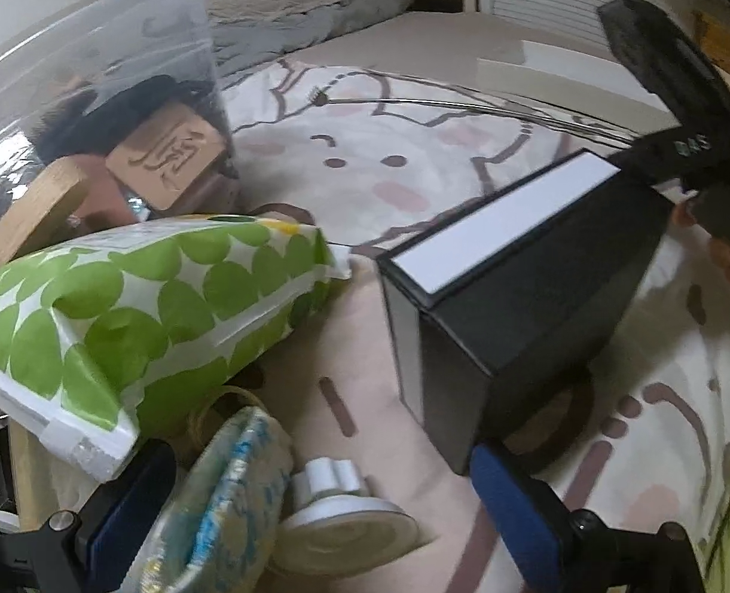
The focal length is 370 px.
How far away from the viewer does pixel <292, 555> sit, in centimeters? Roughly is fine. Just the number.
11

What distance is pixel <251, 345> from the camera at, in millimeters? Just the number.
148

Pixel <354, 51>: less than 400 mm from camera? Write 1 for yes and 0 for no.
0

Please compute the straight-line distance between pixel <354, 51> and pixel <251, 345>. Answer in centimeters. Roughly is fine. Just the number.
77

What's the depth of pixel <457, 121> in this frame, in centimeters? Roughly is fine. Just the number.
36

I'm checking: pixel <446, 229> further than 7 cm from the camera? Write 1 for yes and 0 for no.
1

